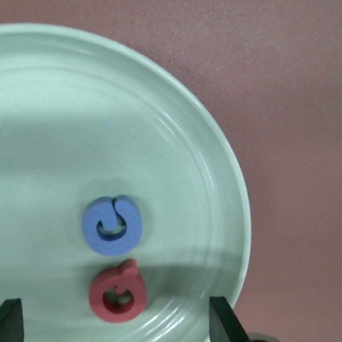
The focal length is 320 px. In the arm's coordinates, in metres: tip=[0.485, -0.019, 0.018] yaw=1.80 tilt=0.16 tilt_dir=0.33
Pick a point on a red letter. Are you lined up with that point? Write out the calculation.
Red letter: pixel (115, 291)
Where the gripper would land: (116, 292)
Error right in the picture ≈ -0.001 m
Error up in the picture ≈ -0.003 m
Picture right, in the arm's axes = (cos(yaw), sin(yaw)) = (cos(1.80), sin(1.80)) = (-0.227, 0.974)
Picture up, in the arm's axes = (-sin(yaw), cos(yaw)) = (-0.974, -0.227)
Move = error right · picture right + error up · picture up = -0.001 · (-0.227, 0.974) + (-0.003) · (-0.974, -0.227) = (0.003, 0.000) m
Target = tip + move = (0.485, -0.019) + (0.003, 0.000) = (0.488, -0.019) m
Length of the move = √(0.003² + 0.000²) = 0.003 m
Lined up (within 0.02 m)? 0.003 < 0.02, so yes
